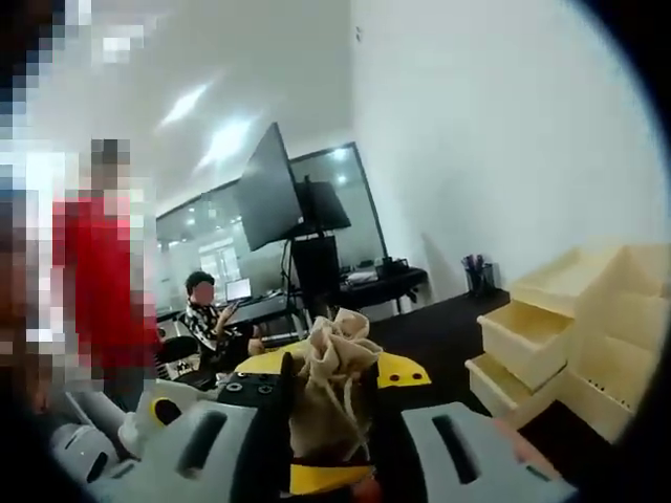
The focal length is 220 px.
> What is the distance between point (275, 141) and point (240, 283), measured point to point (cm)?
About 214.2 cm
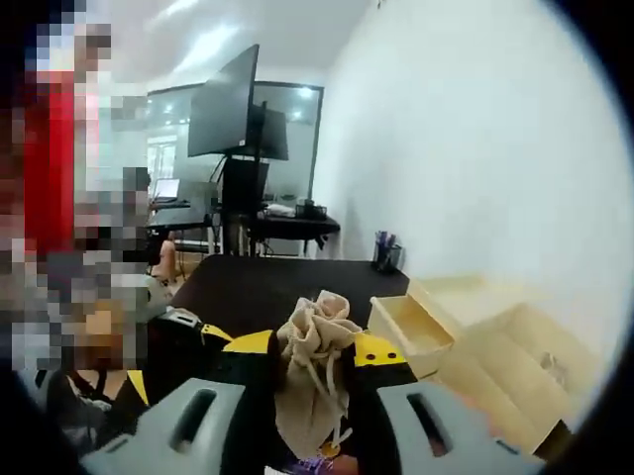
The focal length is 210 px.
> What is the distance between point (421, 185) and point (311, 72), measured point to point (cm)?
About 228.7 cm
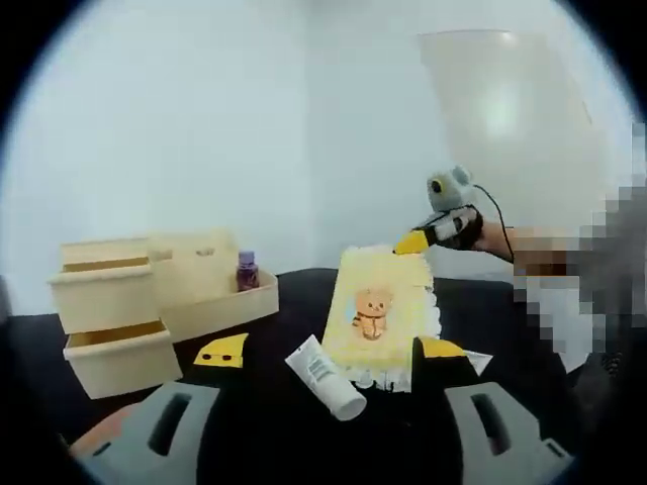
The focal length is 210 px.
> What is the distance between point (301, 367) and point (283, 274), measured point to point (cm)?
About 52.4 cm
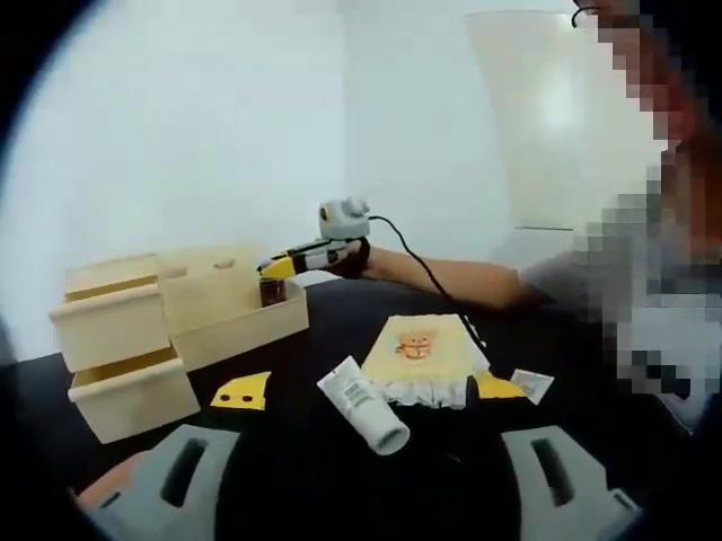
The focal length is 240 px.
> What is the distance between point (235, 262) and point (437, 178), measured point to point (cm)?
About 52.0 cm
